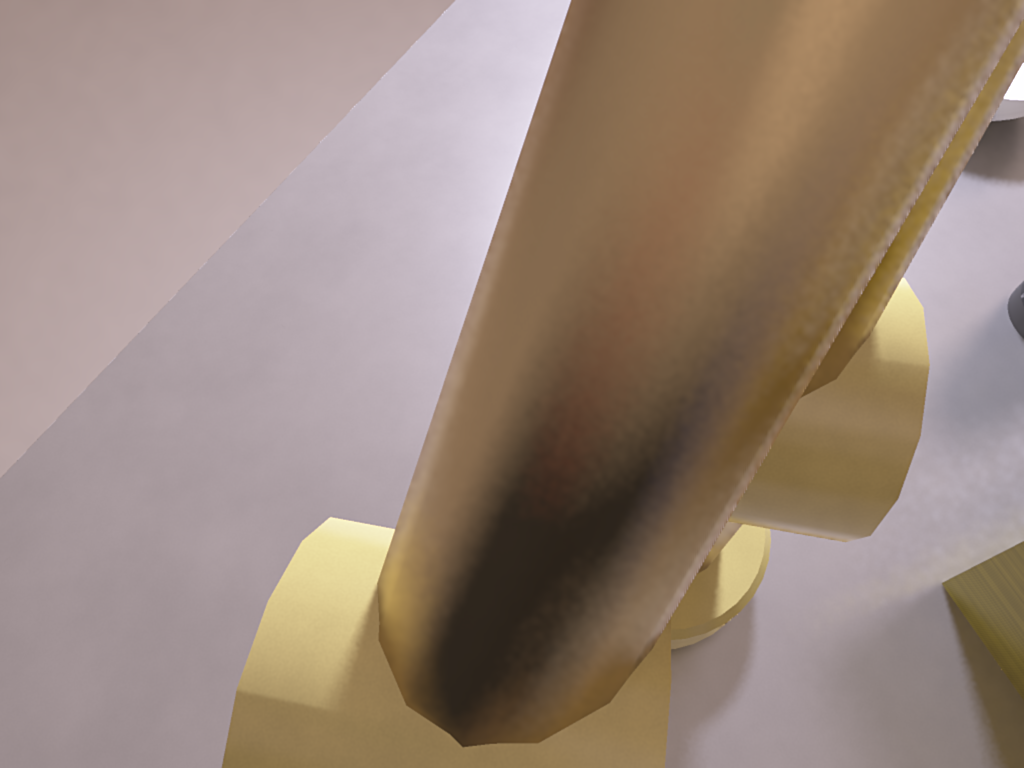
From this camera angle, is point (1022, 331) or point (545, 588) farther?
point (1022, 331)

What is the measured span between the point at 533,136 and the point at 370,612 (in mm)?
119

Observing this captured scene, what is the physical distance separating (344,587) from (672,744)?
24.3 centimetres

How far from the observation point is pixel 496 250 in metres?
0.142

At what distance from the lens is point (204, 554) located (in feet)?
1.328

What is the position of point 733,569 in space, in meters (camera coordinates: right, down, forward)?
(0.111, 0.093, 0.363)

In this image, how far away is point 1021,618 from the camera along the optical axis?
34.6 cm

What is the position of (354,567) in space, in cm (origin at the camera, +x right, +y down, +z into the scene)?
(-4.2, 4.8, 19.1)

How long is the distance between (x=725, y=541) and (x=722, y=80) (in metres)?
0.252

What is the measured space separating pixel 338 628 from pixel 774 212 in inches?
5.37

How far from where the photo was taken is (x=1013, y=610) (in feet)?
1.147

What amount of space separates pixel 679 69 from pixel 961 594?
38.2 centimetres

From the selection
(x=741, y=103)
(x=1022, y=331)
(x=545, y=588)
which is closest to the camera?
(x=741, y=103)

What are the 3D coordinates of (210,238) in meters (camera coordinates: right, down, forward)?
(-0.734, -0.354, 1.761)

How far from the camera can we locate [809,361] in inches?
5.11

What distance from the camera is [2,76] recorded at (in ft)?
6.789

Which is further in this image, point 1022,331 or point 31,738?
point 1022,331

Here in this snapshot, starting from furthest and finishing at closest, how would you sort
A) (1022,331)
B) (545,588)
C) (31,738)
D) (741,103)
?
1. (1022,331)
2. (31,738)
3. (545,588)
4. (741,103)

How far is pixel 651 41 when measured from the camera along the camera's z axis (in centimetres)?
10.7

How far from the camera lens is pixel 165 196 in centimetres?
183.1

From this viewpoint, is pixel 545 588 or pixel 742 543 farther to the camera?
pixel 742 543

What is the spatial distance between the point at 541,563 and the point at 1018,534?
38.8cm

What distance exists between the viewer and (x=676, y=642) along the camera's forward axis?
1.172ft
